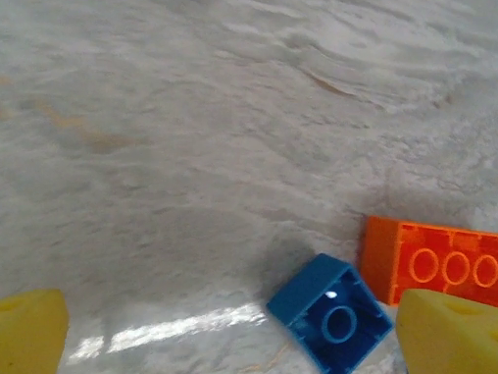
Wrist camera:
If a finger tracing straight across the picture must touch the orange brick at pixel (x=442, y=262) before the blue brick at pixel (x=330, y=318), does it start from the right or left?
Right
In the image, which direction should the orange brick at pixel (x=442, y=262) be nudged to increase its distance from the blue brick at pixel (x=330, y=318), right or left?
Right
